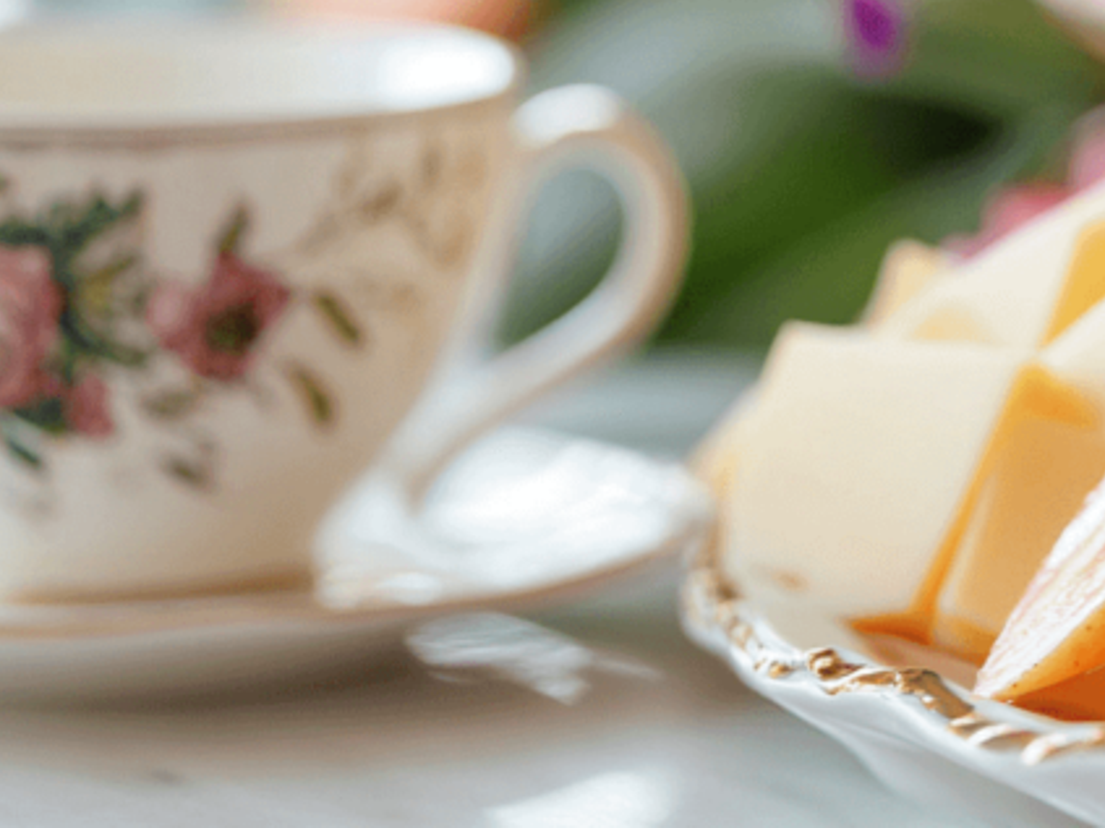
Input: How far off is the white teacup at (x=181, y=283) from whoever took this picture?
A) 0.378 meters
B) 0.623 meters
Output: A)
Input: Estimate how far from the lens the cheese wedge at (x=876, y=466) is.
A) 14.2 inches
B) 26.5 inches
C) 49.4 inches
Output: A)
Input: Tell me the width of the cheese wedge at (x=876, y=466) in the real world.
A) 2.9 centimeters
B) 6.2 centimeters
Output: A)
